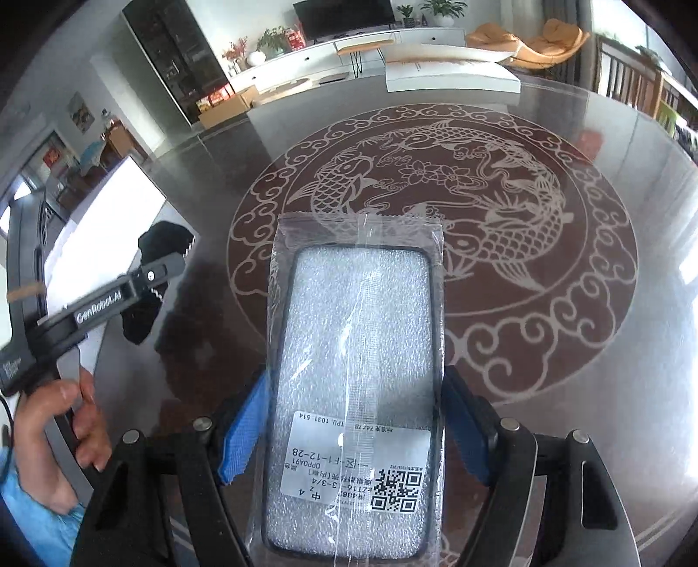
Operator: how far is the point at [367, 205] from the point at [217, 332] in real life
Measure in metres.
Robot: 0.146
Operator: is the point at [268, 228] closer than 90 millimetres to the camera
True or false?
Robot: False.
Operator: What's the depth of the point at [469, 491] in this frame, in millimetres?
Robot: 97
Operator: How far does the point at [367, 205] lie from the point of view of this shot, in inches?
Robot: 7.8
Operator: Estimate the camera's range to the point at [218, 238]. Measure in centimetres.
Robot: 22.9
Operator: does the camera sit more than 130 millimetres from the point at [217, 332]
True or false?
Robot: True.
